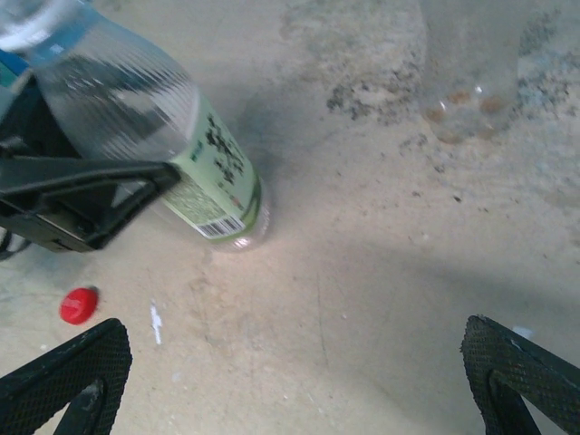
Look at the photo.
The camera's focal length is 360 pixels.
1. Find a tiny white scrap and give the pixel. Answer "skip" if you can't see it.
(156,323)
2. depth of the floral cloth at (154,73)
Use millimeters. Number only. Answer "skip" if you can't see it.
skip
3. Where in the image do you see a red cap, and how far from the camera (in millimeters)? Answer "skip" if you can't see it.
(79,304), 290 mm
